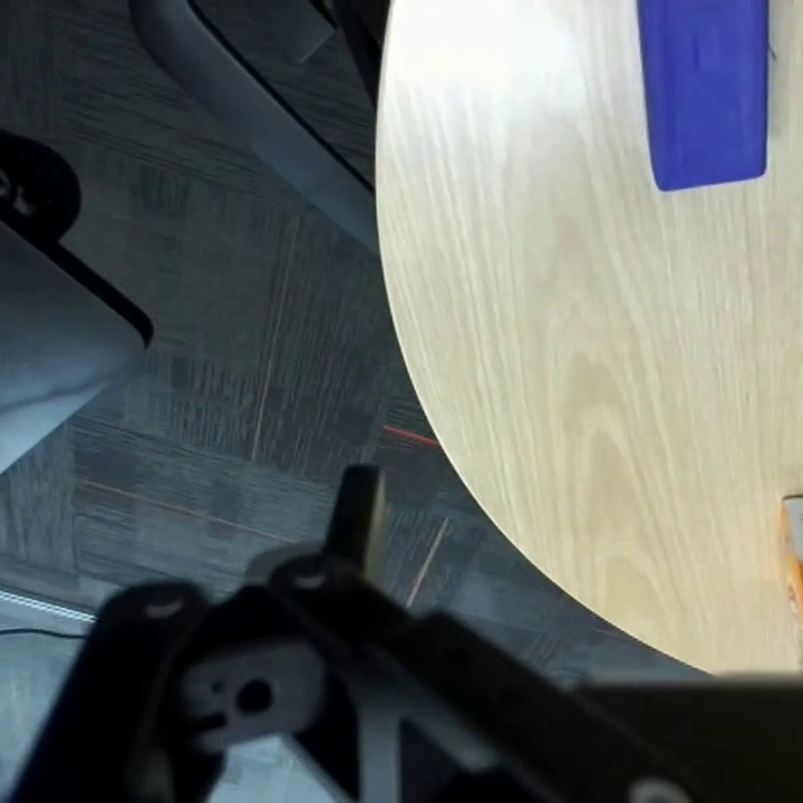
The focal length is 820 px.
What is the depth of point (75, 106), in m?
1.217
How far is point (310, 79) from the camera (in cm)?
113.4
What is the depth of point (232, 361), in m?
1.509
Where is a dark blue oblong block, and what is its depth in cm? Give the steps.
Pixel: (702, 35)
Endpoints: (646, 95), (766, 95)
Apparent span = 766 - 646 = 120 px
True span ≈ 5.1 cm
Depth = focal length * true span / apparent span = 820 * 5.1 / 120 = 34.9 cm
